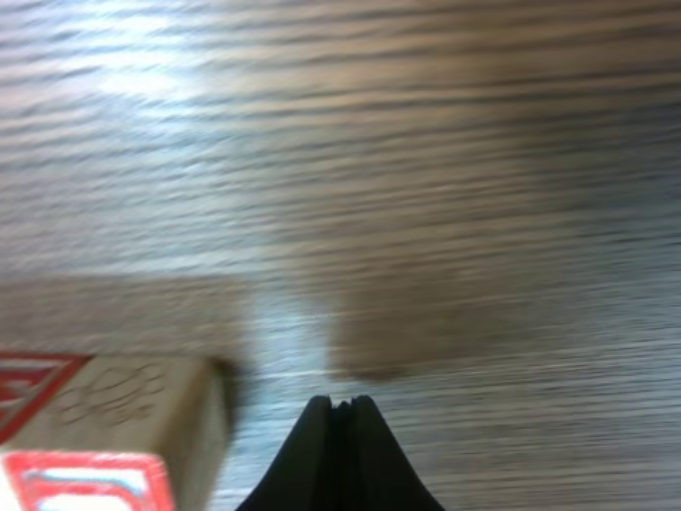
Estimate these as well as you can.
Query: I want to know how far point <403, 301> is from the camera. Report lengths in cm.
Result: about 9.8 cm
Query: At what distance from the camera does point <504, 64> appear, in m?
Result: about 0.079 m
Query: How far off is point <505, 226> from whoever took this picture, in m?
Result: about 0.090 m
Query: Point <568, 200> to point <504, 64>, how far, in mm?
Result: about 28 mm
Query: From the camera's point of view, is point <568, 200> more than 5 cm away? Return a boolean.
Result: true
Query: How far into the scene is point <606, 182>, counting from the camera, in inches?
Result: about 3.4 in
